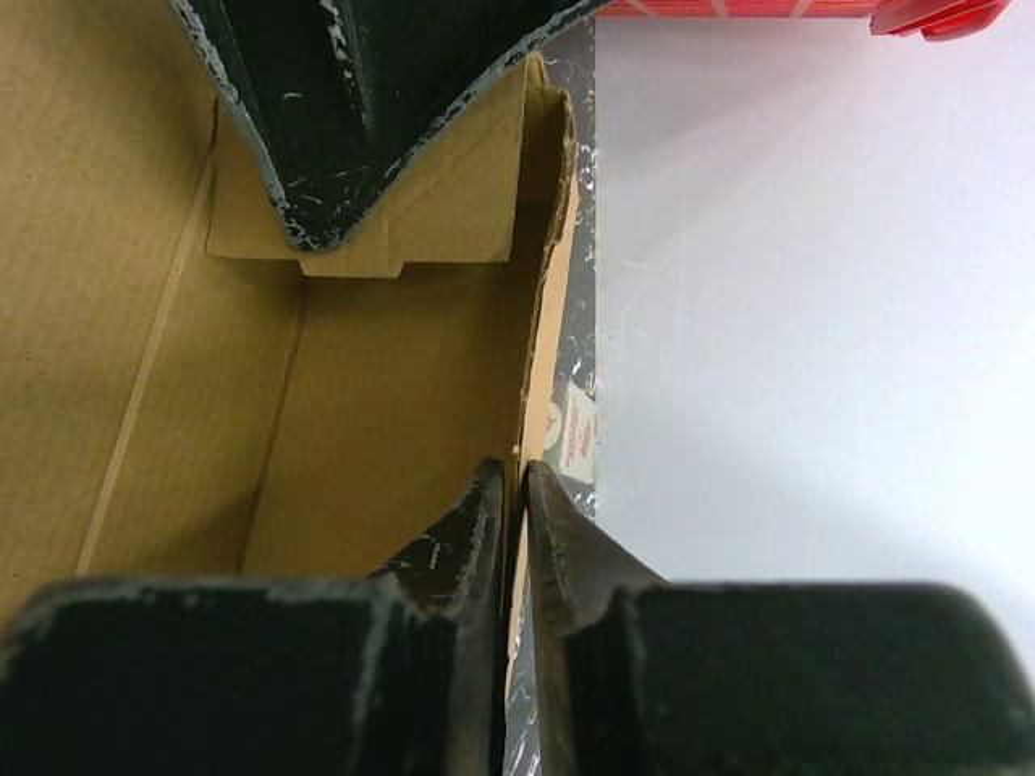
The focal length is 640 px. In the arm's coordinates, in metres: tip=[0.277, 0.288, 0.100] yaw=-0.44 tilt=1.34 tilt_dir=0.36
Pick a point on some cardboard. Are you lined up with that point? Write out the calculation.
Cardboard: pixel (217, 416)
Where the gripper would land if it went straight down: (222, 456)
Error right in the picture ≈ -0.001 m
Error up in the picture ≈ 0.012 m
Picture right, in the arm's axes = (cos(yaw), sin(yaw)) = (cos(-0.44), sin(-0.44)) = (0.905, -0.426)
Picture up, in the arm's axes = (-sin(yaw), cos(yaw)) = (0.426, 0.905)
Move = error right × picture right + error up × picture up = -0.001 × (0.905, -0.426) + 0.012 × (0.426, 0.905) = (0.004, 0.011) m
Goal = tip + move = (0.277, 0.288) + (0.004, 0.011) = (0.281, 0.299) m
Length of the move = √(0.004² + 0.011²) = 0.012 m
Lined up (within 0.02 m)? 0.012 < 0.02, so yes
